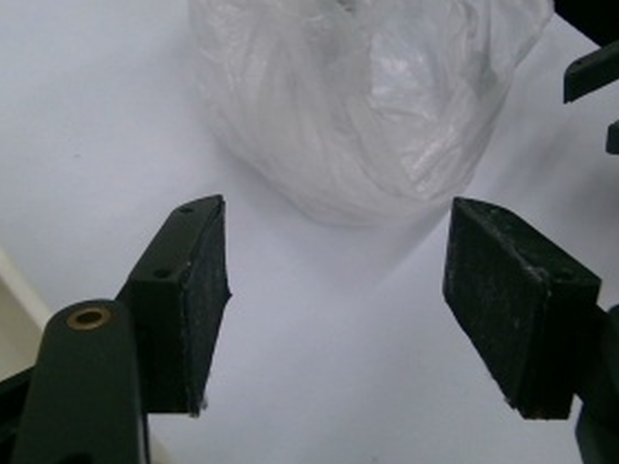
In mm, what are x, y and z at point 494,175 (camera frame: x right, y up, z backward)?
(128, 39, -337)

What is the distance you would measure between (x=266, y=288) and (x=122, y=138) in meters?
0.111

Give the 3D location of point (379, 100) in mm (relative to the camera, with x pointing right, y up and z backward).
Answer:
(48, 91, -332)

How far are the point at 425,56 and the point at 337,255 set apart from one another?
0.634 feet

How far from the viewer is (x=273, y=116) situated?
237 mm

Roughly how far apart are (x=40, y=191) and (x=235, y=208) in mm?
94

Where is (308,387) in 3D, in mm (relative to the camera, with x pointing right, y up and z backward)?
(-1, -72, -222)

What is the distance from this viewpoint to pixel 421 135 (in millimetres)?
279

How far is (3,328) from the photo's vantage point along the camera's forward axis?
0.611 ft

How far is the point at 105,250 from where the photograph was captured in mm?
220

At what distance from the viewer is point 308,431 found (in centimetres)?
21.3

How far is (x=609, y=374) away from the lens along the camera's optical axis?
68mm

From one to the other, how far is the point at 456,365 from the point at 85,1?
302 millimetres

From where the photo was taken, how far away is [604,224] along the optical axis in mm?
353

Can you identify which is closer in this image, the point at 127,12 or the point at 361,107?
the point at 361,107

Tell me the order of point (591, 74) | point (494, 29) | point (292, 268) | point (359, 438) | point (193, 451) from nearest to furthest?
point (193, 451)
point (359, 438)
point (292, 268)
point (591, 74)
point (494, 29)

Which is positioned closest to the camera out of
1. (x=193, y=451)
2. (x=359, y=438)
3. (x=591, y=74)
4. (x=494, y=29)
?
(x=193, y=451)

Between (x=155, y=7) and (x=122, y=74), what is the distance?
63 millimetres

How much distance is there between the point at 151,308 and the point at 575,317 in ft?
0.212

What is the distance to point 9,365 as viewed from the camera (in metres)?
0.183

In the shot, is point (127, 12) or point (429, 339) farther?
point (127, 12)

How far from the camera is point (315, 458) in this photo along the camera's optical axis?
0.683 feet

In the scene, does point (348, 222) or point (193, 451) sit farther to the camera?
point (348, 222)
